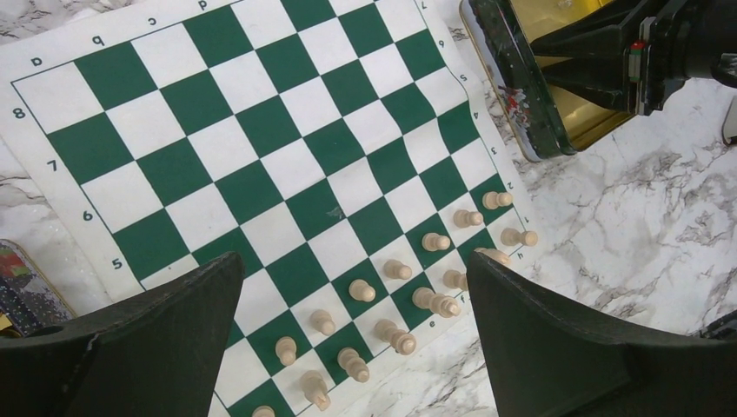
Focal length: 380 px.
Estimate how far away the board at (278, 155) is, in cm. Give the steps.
Physical span ≈ 33.4 cm
Edges: (100, 277), (451, 38)
Span in pixels = √((451 - 100)² + (277 - 38)²) = 425 px
Depth = focal length × physical span / span in pixels = 380 × 33.4 / 425 = 29.9 cm
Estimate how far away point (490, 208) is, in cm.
34.2
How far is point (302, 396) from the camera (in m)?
0.288
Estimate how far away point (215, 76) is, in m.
0.273
